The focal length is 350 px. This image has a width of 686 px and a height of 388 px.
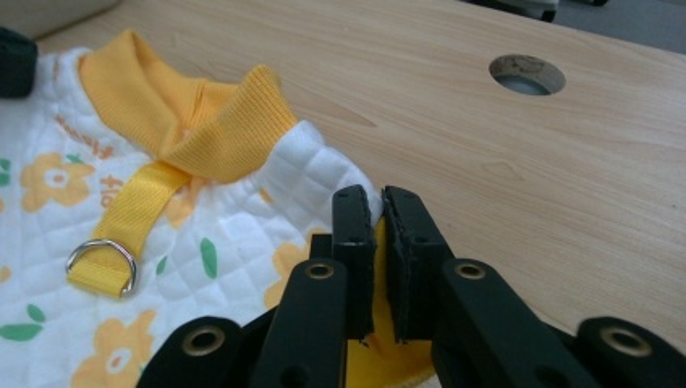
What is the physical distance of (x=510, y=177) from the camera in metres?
0.180

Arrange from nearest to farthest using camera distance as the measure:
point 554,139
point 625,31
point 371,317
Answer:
point 371,317 < point 554,139 < point 625,31

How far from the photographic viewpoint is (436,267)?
2.90 inches

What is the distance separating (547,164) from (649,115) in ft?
0.283

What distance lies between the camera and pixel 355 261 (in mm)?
75

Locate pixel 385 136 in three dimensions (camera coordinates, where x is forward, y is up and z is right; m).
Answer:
(0.199, 0.032, 0.025)

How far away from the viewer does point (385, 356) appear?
0.083 meters

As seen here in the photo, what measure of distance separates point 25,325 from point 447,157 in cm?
18.2

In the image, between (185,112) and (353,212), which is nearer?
(353,212)

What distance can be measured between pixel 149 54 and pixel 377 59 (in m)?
0.148

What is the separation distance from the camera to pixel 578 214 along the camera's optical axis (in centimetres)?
16.5

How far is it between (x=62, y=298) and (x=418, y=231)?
4.38 inches

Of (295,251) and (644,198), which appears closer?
(295,251)

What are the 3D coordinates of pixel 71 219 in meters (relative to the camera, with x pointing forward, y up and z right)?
(0.121, -0.009, -0.094)

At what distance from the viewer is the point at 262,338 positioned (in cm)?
6.2

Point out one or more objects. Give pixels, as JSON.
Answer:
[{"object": "metal D-ring", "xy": [101, 265]}]

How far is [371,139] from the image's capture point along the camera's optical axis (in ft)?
0.646

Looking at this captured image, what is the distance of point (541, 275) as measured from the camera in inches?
5.72
